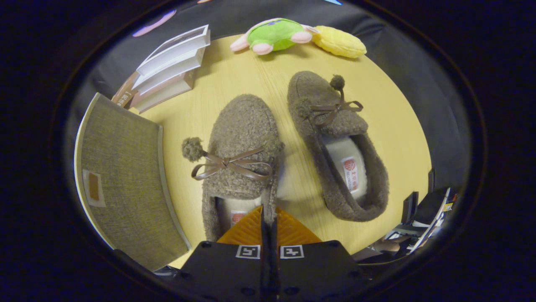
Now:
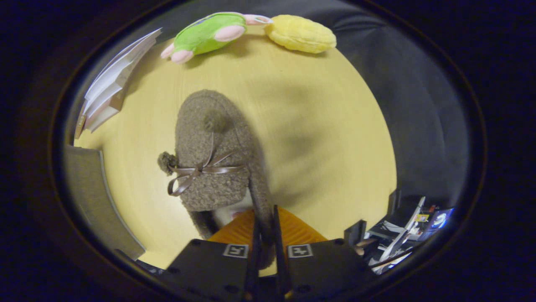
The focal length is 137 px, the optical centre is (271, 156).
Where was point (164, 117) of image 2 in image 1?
[254, 93]
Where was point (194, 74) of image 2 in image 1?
[271, 66]
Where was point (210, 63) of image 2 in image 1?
[280, 60]
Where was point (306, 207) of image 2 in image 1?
hidden
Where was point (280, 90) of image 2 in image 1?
[343, 84]
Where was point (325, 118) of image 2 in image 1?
[376, 105]
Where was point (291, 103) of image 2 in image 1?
[353, 93]
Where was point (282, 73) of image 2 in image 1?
[339, 72]
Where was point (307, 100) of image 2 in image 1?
[361, 92]
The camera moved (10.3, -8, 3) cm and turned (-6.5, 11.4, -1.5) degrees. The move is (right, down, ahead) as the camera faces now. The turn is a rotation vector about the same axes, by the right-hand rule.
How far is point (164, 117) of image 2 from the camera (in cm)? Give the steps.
Match in image 1: (254, 93)
Lens distortion: too large to triangulate
Estimated depth ≈ 16.1 cm
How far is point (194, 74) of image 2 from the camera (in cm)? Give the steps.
Match in image 1: (271, 66)
Lens distortion: too large to triangulate
Estimated depth ≈ 18.0 cm
